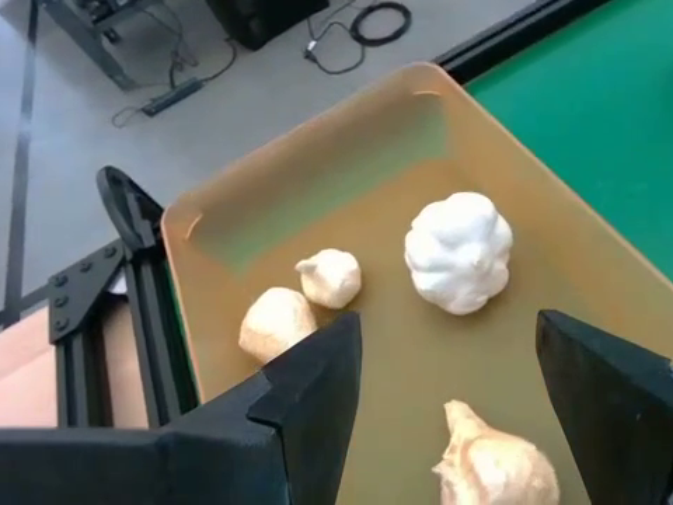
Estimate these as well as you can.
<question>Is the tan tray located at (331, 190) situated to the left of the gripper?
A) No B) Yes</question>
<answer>B</answer>
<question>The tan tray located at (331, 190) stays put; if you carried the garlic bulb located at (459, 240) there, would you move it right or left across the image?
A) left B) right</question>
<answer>A</answer>
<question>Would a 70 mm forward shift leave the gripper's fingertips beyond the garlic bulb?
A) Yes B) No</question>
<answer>B</answer>
